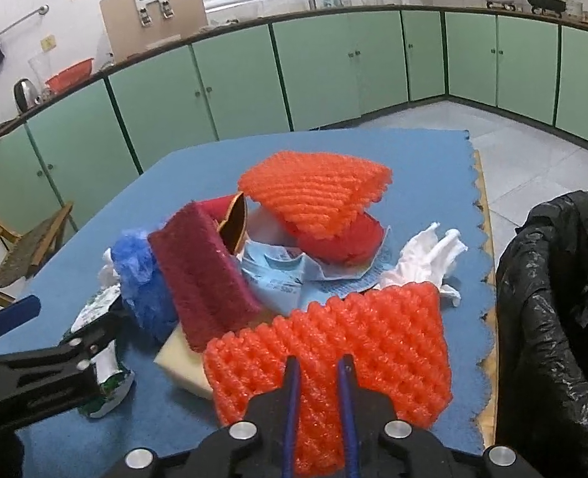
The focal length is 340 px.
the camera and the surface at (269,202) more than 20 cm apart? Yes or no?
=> Yes
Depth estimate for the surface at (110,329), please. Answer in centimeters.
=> Its depth is about 19.0 cm.
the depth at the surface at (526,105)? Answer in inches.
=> I'd say 68.8 in.
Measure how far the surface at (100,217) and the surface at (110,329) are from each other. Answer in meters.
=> My estimate is 0.374 m.
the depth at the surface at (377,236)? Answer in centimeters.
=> About 22.9 cm from the camera.
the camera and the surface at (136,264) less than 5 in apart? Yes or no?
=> No
